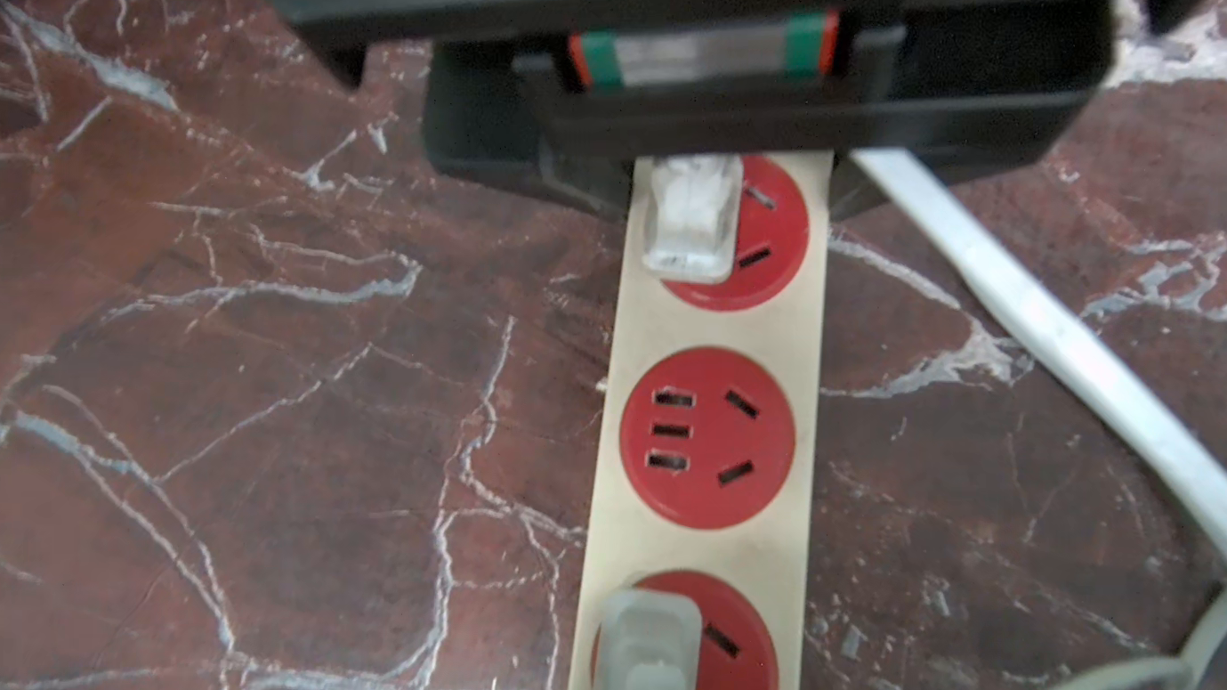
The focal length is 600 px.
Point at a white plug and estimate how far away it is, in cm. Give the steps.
Location: (698, 181)
Edges: (648, 214), (738, 221)
Apparent span = sqrt((738 - 648)^2 + (221 - 214)^2) = 90 px
Actual span ≈ 1.8 cm
Depth = focal length * actual span / apparent span = 600 * 1.8 / 90 = 12.0 cm
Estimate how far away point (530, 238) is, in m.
0.17
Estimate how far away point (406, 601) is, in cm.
15.6
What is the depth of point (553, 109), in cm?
7.9
